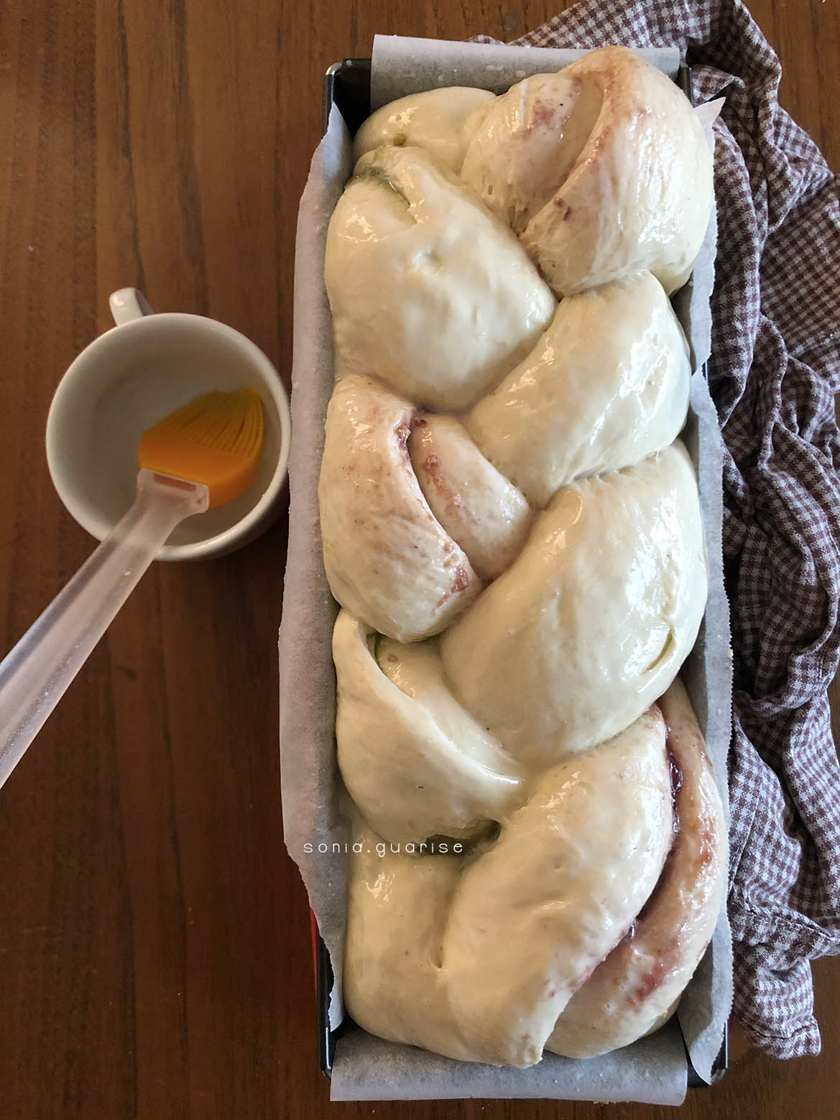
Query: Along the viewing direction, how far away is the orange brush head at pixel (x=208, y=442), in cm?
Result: Approx. 30.9 centimetres.
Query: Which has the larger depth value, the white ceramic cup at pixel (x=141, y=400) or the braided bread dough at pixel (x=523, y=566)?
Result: The white ceramic cup.
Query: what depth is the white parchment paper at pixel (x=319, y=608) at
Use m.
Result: Approx. 0.274 metres.
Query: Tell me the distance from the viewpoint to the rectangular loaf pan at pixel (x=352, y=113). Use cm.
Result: Approx. 30.2 centimetres.
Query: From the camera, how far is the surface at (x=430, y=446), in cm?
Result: Approx. 25.0 centimetres.
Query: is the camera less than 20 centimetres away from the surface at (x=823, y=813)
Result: Nope.
